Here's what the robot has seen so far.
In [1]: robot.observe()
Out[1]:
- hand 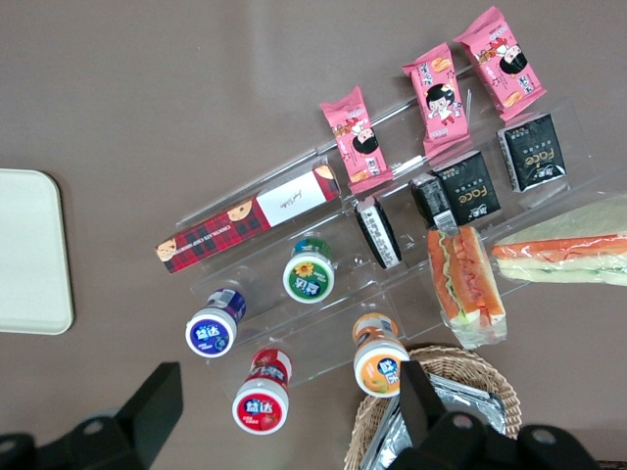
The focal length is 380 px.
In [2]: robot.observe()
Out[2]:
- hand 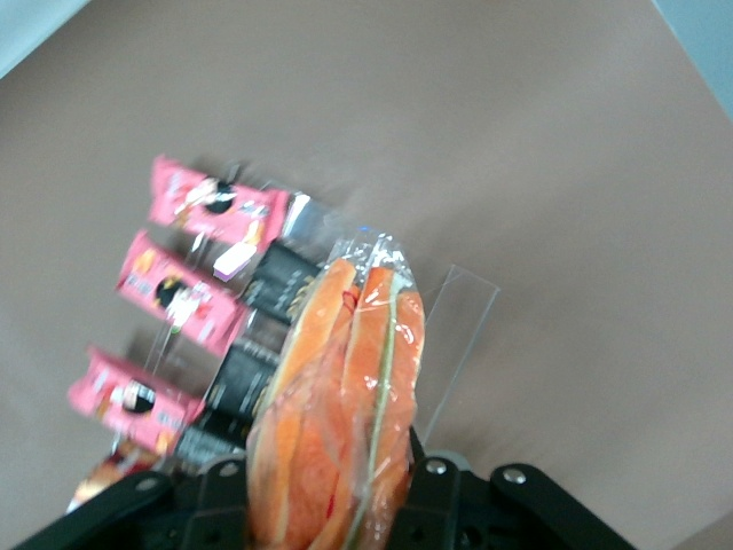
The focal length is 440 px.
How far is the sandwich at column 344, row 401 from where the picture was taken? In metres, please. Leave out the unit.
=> 0.112
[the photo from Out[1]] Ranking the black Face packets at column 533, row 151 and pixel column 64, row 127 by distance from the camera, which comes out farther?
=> pixel column 64, row 127
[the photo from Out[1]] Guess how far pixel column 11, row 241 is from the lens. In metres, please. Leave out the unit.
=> 0.585
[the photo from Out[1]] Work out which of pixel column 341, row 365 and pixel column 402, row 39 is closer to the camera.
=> pixel column 402, row 39
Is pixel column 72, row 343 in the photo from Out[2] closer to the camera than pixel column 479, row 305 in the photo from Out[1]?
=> No.
